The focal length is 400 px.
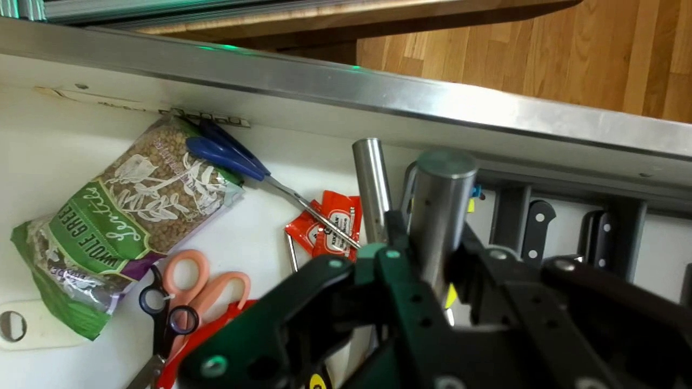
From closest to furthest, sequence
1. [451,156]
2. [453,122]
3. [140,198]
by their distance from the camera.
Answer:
[451,156]
[453,122]
[140,198]

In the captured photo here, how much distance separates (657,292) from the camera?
15.58 inches

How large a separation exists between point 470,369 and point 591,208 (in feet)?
1.25

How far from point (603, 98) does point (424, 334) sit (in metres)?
1.45

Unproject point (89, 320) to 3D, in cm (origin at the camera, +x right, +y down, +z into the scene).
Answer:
(-23.3, 11.2, 35.6)

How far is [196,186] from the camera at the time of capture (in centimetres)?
34.2

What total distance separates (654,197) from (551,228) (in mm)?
90

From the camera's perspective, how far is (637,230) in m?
0.36

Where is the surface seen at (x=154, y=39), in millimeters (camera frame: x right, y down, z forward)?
(-114, -92, 234)

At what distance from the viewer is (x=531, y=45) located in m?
1.24

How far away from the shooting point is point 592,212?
1.263ft

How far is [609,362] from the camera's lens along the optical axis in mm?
106

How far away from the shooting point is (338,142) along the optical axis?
1.291ft

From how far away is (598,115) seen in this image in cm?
23.0

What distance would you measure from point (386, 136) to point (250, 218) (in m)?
0.16

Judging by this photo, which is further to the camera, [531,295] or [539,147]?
[539,147]

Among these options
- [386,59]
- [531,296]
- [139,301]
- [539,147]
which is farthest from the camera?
[386,59]

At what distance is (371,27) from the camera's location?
419mm

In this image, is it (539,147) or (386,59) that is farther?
(386,59)

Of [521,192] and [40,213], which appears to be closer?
[521,192]

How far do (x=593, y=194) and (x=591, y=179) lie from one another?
0.01m

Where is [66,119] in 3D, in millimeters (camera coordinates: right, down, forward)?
(-274, -74, 386)

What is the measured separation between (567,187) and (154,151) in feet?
1.20
